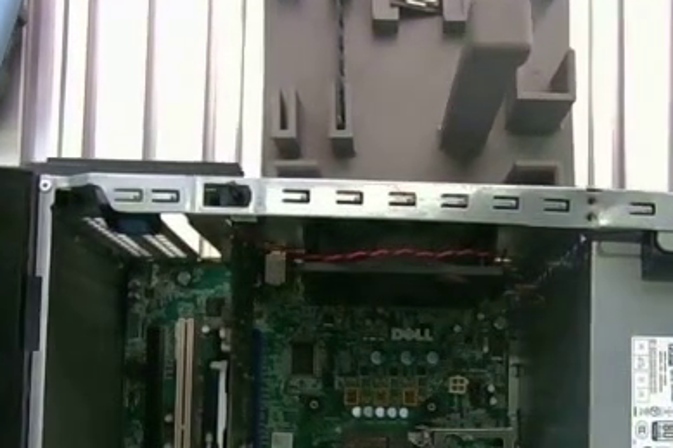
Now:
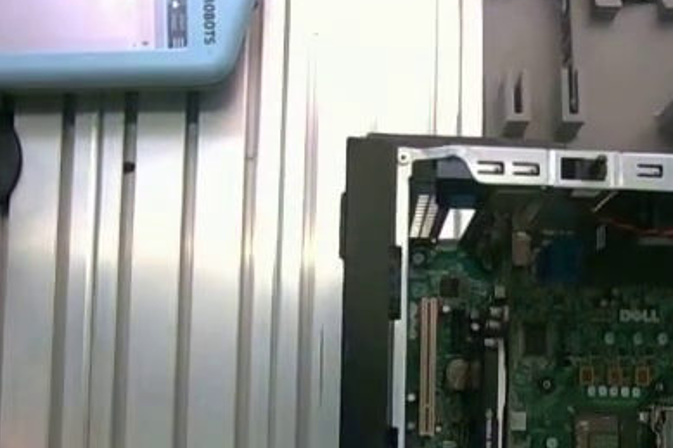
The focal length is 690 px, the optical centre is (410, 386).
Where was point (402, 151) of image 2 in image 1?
[44, 179]
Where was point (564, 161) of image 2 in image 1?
[208, 188]
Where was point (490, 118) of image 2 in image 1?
[266, 132]
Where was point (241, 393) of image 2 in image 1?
hidden
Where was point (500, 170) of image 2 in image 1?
[139, 197]
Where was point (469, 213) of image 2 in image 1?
hidden
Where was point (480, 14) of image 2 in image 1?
[262, 28]
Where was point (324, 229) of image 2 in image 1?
hidden
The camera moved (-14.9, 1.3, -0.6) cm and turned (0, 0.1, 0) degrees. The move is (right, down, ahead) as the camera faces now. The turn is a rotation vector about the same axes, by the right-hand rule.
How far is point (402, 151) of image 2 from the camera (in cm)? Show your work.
In image 1: (44, 179)
Lens distortion: small
With the camera's turn undone = (44, 179) rotated by (0, -0.1, 0) degrees = (42, 179)
Disparity in x = 42 - 402 = -360 px
Pixels from centre = 42 - 410 = -368 px
Depth = (focal length * move right - pixels from centre * move ahead) / disparity = (690 * (-14.9) - (-368) * (-0.6)) / (-360) = (-10281 - 220.8) / (-360) = -10501.8 / (-360) = 29.2 cm
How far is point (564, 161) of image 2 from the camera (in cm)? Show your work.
In image 1: (208, 188)
Lens distortion: small
With the camera's turn undone = (208, 188) rotated by (0, -0.1, 0) degrees = (207, 188)
Disparity in x = 207 - 564 = -357 px
Pixels from centre = 207 - 410 = -203 px
Depth = (focal length * move right - pixels from centre * move ahead) / disparity = (690 * (-14.9) - (-203) * (-0.6)) / (-357) = (-10281 - 121.8) / (-357) = -10402.8 / (-357) = 29.1 cm
